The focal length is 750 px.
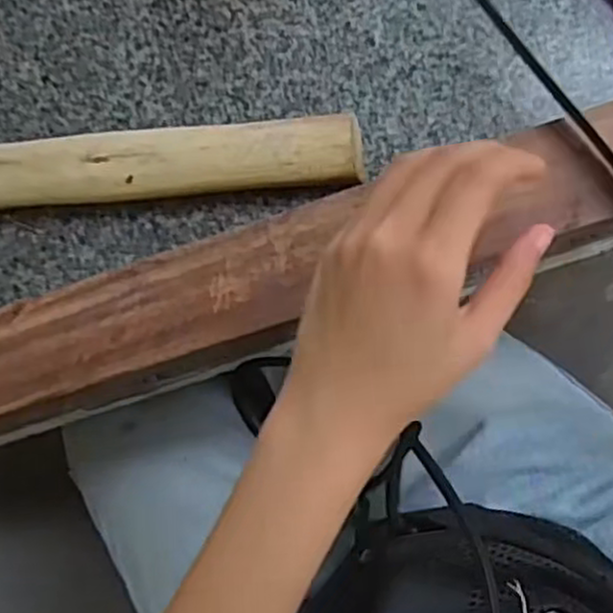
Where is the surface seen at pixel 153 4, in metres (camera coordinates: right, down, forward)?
(-0.086, -0.174, 0.457)

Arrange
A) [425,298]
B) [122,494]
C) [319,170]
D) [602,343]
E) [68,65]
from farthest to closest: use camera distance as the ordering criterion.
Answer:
[602,343], [122,494], [68,65], [319,170], [425,298]

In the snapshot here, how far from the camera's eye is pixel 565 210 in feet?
1.160

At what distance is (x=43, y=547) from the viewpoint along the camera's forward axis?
3.701 ft

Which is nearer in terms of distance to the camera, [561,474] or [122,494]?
[561,474]

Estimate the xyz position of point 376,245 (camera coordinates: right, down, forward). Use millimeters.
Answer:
(26, -22, 274)

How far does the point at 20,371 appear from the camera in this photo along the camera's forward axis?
415 mm

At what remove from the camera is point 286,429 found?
294mm

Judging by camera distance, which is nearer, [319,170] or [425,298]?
[425,298]

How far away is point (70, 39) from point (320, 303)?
26.8 centimetres

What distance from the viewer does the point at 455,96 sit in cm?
40.9

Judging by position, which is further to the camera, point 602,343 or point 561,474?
point 602,343

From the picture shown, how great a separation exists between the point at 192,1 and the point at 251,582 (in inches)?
12.95

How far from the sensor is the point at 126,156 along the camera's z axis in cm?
42.0

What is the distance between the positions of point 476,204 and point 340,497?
0.124 m

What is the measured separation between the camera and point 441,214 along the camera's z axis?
0.273m

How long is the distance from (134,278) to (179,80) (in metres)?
0.124

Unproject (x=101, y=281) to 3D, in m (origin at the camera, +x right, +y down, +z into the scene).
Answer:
(-0.105, -0.012, 0.412)

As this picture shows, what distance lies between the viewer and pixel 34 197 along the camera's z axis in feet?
1.421

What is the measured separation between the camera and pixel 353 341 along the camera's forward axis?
0.281 m

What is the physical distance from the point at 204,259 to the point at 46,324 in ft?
0.301

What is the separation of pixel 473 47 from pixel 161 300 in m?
0.217

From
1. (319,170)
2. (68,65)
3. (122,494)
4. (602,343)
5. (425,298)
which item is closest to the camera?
(425,298)
